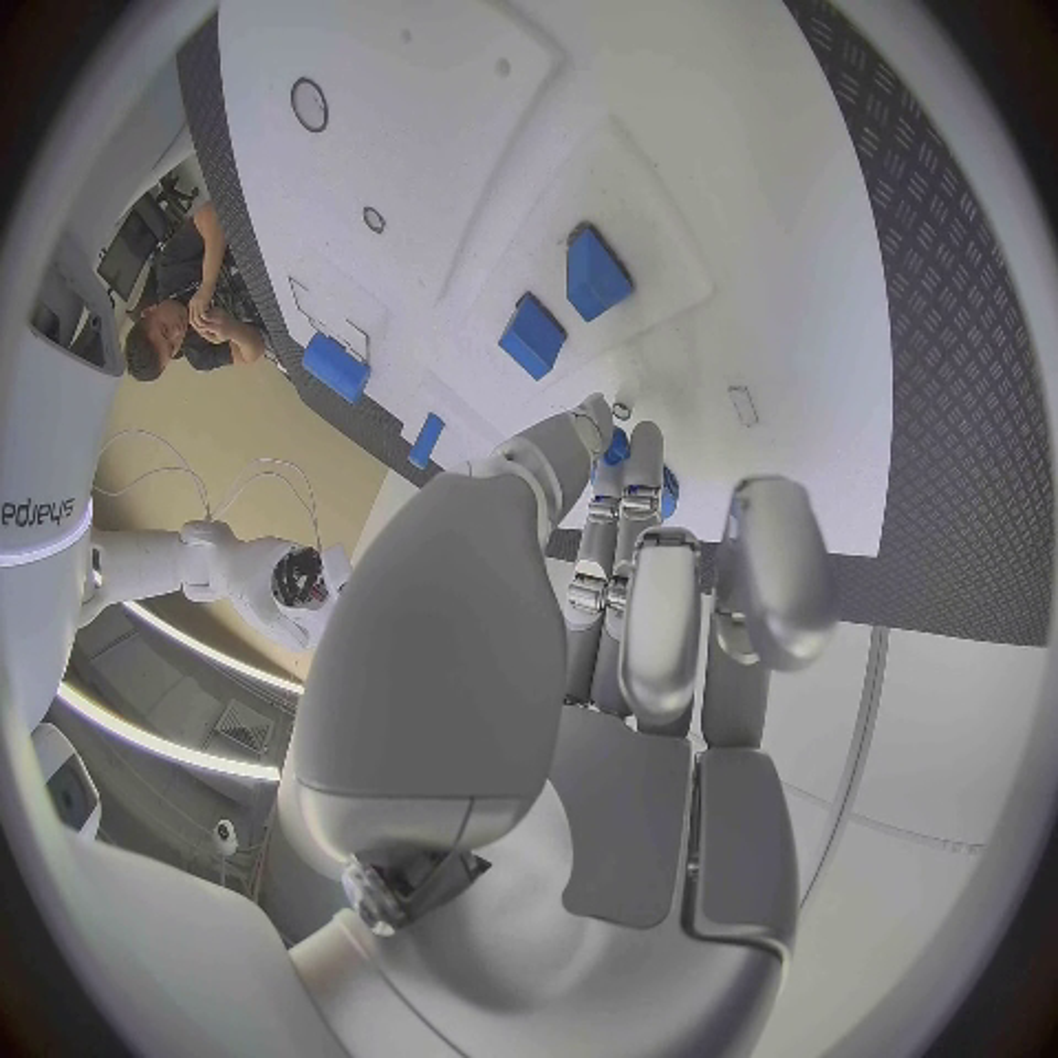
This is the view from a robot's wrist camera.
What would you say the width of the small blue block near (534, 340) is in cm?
2.1 cm
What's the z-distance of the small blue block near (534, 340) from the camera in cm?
10.5 cm
